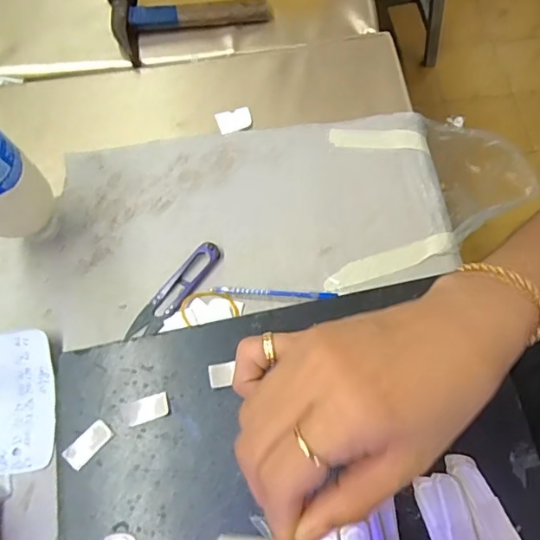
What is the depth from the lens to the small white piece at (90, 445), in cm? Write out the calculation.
Opposite edges: (68, 464), (108, 426)
Actual span across the line of sight: about 3.6 cm
Span in pixels = sqrt((108 - 68)^2 + (464 - 426)^2) = 55 px
Focal length: about 500 px
Distance from the camera = focal length * actual span / span in pixels = 500 * 3.6 / 55 = 32.7 cm
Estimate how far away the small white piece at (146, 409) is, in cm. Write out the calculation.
Opposite edges: (123, 418), (168, 402)
Actual span across the line of sight: about 3.2 cm
Span in pixels = sqrt((168 - 123)^2 + (418 - 402)^2) = 48 px
Distance from the camera = focal length * actual span / span in pixels = 500 * 3.2 / 48 = 33.3 cm
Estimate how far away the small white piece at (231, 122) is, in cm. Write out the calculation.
Opposite edges: (216, 125), (252, 117)
Actual span across the line of sight: about 3.4 cm
Span in pixels = sqrt((252 - 216)^2 + (125 - 117)^2) = 37 px
Distance from the camera = focal length * actual span / span in pixels = 500 * 3.4 / 37 = 45.9 cm
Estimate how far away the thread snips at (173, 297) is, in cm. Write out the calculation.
Opposite edges: (216, 244), (133, 339)
Actual span across the line of sight: about 10.2 cm
Span in pixels = sqrt((216 - 133)^2 + (339 - 244)^2) = 126 px
Distance from the camera = focal length * actual span / span in pixels = 500 * 10.2 / 126 = 40.5 cm
